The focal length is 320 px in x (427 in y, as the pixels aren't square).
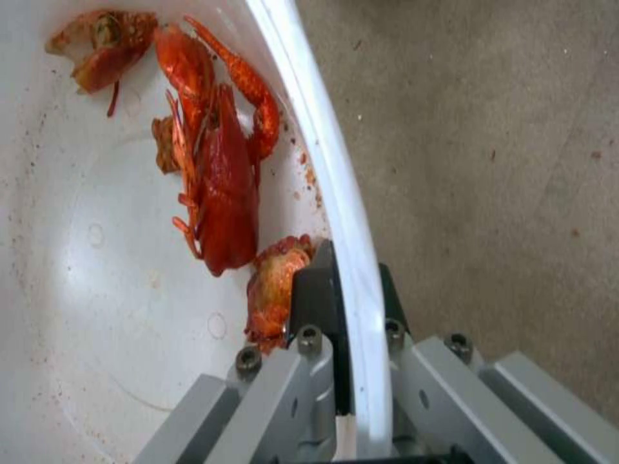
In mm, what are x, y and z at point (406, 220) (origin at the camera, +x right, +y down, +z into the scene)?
(220, -20, 722)

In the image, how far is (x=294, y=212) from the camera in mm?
163

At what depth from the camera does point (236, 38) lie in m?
0.148

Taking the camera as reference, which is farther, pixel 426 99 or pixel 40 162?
pixel 426 99

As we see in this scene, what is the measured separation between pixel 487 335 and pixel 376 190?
1.120 ft

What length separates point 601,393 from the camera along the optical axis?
0.643 meters

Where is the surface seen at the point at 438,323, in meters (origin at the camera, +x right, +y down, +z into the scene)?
(0.293, 0.158, 0.723)

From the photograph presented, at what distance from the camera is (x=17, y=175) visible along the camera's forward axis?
0.546 feet

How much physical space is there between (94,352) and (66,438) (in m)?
0.036

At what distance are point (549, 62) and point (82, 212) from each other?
75.2 cm

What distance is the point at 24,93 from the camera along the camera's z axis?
0.153 m

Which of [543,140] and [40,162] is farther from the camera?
[543,140]

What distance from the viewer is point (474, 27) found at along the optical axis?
24.76 inches

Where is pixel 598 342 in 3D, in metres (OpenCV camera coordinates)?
(0.571, 0.164, 0.623)

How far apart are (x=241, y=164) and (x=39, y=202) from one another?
12.5 centimetres

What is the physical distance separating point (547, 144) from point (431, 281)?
30.3cm

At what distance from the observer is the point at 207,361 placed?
17.6 centimetres

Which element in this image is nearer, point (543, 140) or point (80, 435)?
point (80, 435)

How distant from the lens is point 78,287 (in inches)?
7.25

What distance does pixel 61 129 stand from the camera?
0.553 feet

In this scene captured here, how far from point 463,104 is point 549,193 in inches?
8.33
